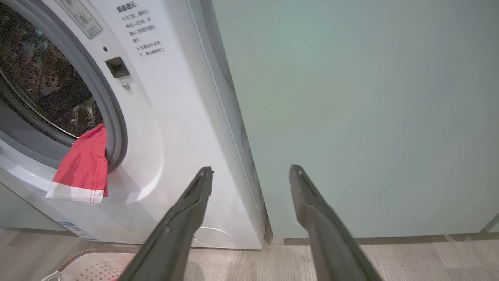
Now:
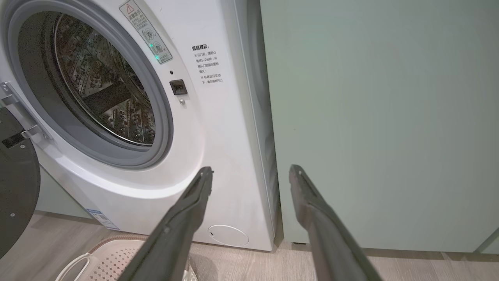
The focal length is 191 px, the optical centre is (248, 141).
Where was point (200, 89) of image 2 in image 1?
[140, 65]
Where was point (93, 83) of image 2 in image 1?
[49, 81]
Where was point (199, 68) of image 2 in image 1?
[131, 36]
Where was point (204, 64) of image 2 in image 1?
[137, 29]
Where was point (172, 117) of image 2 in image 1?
[120, 107]
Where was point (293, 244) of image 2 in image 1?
[285, 240]
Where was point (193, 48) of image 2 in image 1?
[119, 9]
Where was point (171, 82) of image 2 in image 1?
[108, 62]
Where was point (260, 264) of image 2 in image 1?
[251, 265]
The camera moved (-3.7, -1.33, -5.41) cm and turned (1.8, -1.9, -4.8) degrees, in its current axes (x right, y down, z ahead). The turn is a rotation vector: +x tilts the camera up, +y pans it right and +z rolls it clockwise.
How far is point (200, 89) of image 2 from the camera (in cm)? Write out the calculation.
In image 1: (140, 65)
Lens distortion: small
Corrected for the turn = (140, 65) rotated by (-1.8, 1.9, 4.8) degrees = (156, 65)
Disparity in x = 156 − 200 = -44 px
Pixels from centre = 156 − 248 = -92 px
Depth = (focal length × move right − pixels from centre × move ahead) / disparity = (191 × (-3.7) − (-92) × (-5.41)) / (-44) = (-706.7 − 497.72) / (-44) = -1204.42 / (-44) = 27.4 cm
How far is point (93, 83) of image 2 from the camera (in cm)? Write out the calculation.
In image 1: (49, 81)
Lens distortion: too large to triangulate
Estimated depth ≈ 57.0 cm
